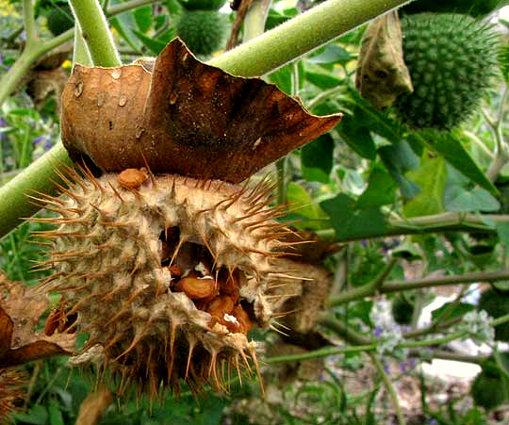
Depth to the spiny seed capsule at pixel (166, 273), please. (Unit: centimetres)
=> 15.8 centimetres or so.
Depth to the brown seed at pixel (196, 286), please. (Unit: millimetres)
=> I'd say 160 millimetres.
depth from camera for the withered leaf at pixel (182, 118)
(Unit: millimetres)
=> It's about 162 millimetres away.
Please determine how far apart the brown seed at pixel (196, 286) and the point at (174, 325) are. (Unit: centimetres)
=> Close to 0.7 centimetres.
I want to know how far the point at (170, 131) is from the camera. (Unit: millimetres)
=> About 164 millimetres from the camera.
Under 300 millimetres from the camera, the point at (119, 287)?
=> yes
